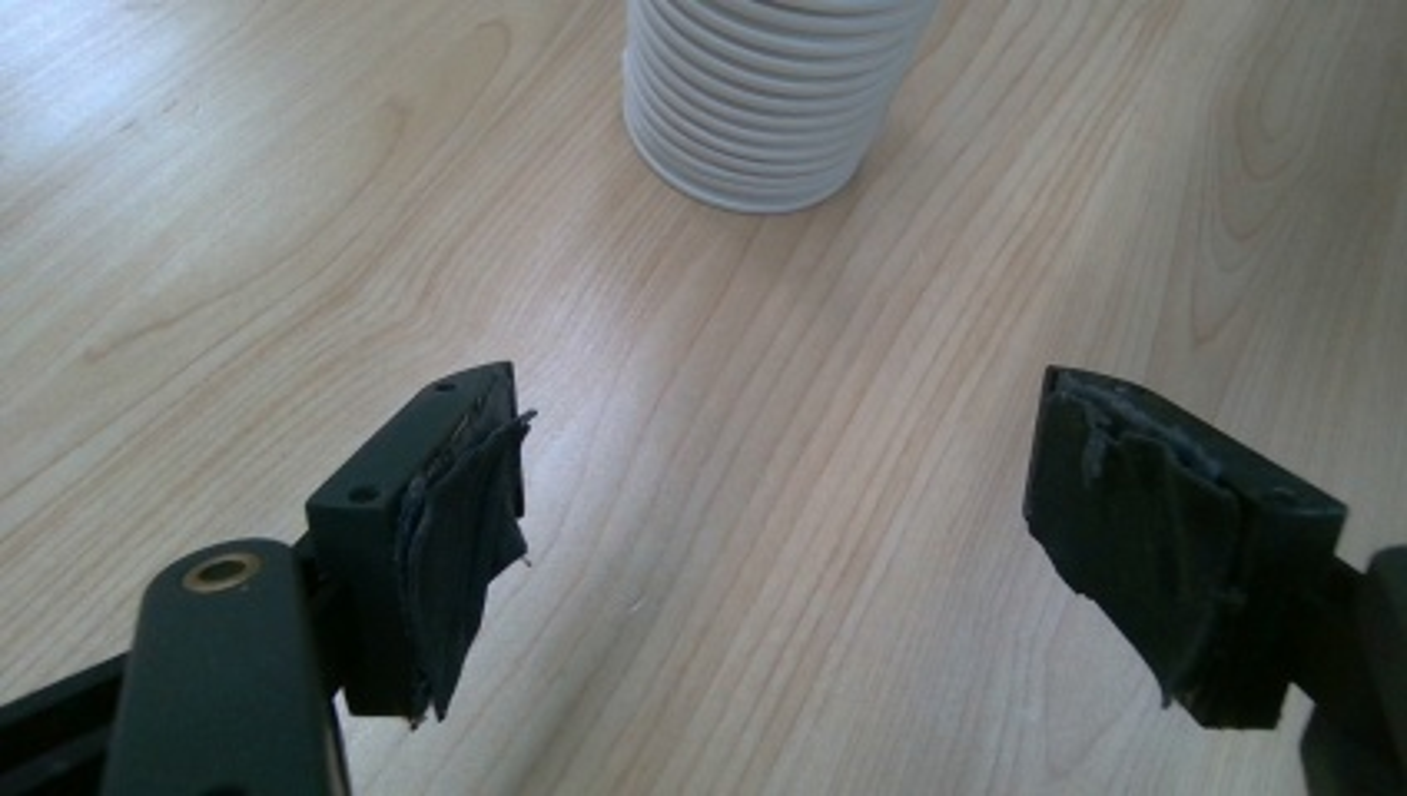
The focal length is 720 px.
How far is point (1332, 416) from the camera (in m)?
0.200
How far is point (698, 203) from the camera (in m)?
0.198
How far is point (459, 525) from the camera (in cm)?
8.3
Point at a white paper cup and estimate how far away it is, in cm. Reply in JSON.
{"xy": [764, 77], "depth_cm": 15.8}
